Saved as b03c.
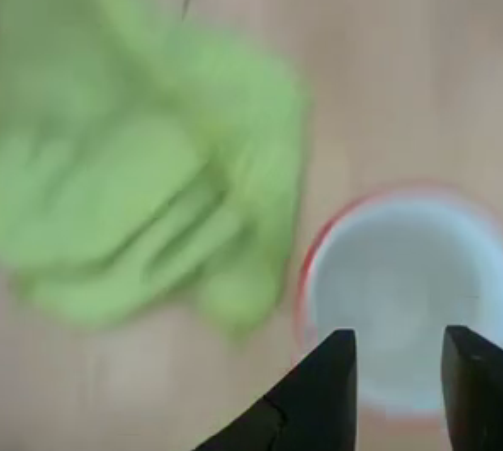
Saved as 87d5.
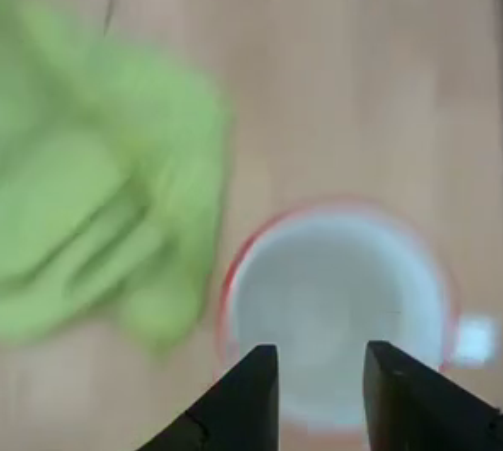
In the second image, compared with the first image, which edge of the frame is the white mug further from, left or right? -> right
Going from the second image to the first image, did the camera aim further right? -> no
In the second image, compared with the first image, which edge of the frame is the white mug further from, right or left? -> right
